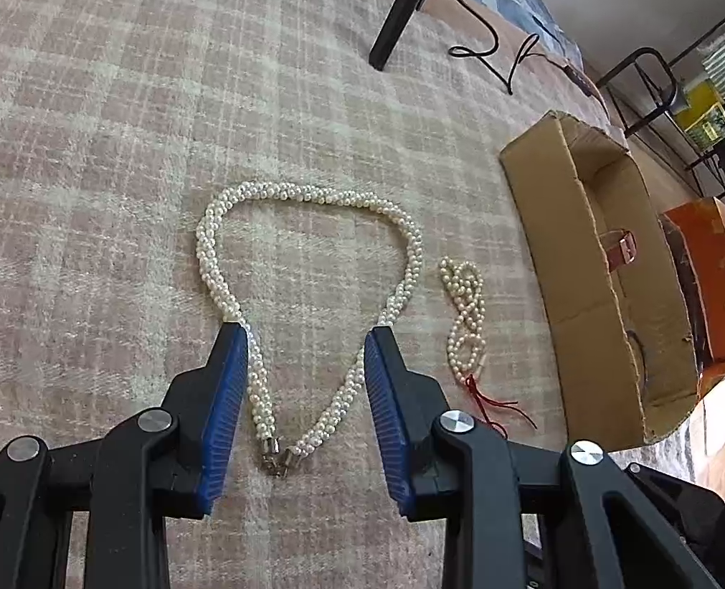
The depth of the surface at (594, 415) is 27.0 centimetres.
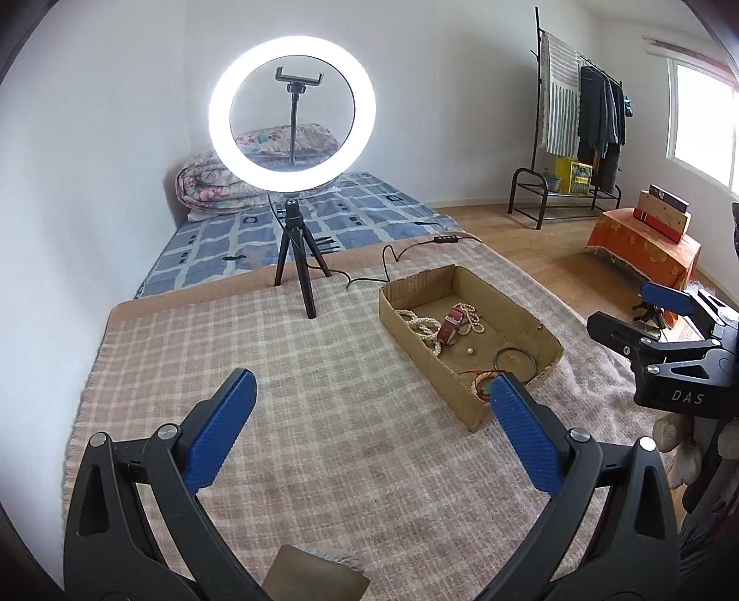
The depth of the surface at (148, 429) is 27.4 centimetres.
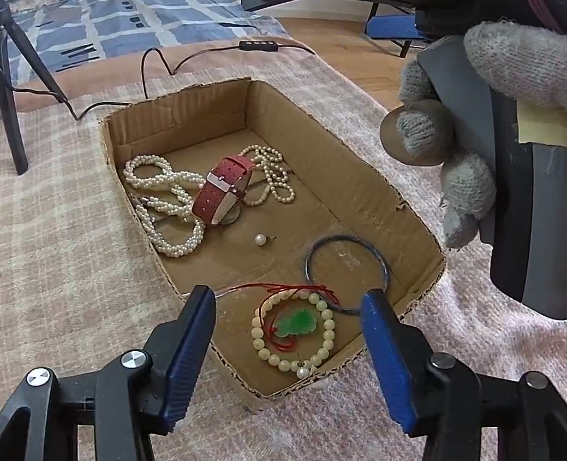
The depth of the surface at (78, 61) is 45.0 centimetres.
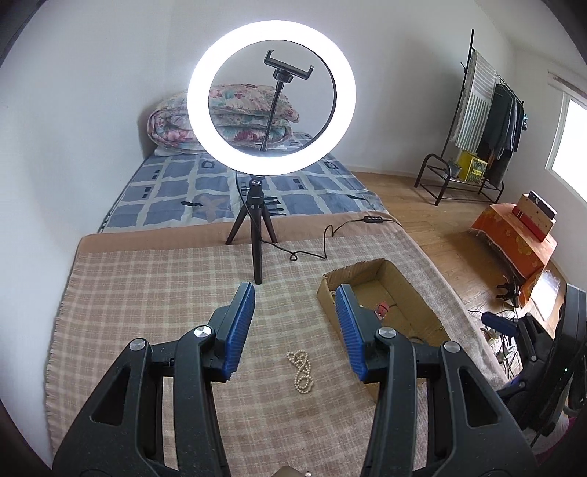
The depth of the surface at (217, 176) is 82.0 centimetres.
